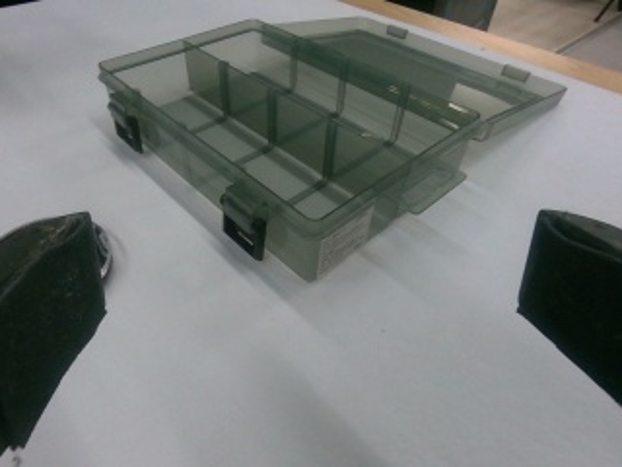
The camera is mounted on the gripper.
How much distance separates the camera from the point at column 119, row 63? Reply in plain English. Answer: I'd say 26.5 cm.
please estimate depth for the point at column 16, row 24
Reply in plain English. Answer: Its depth is about 41.8 cm.
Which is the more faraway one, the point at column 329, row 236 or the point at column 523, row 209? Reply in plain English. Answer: The point at column 523, row 209.
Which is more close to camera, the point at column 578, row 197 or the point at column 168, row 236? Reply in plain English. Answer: The point at column 168, row 236, I think.
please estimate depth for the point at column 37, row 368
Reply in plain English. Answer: 6.3 cm, roughly.
